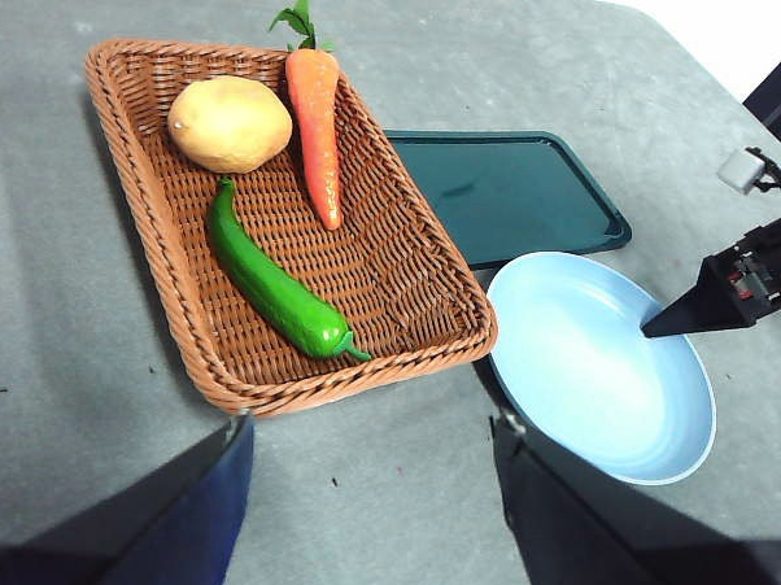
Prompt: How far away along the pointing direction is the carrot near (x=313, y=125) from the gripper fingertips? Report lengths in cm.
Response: 35 centimetres

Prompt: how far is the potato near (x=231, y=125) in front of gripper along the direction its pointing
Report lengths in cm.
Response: 30 centimetres

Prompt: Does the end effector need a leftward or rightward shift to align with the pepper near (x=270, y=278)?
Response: left

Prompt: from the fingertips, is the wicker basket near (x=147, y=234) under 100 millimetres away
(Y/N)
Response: N

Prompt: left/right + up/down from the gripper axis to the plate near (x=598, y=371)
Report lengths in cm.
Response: right 18 centimetres, down 14 centimetres

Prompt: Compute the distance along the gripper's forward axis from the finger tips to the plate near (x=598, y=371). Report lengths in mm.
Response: 318 millimetres

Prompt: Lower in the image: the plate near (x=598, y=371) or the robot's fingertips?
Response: the robot's fingertips

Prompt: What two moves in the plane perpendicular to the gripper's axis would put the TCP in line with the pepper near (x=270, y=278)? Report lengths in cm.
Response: left 6 centimetres, down 3 centimetres

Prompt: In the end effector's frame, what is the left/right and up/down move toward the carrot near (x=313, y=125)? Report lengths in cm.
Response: left 5 centimetres, up 5 centimetres

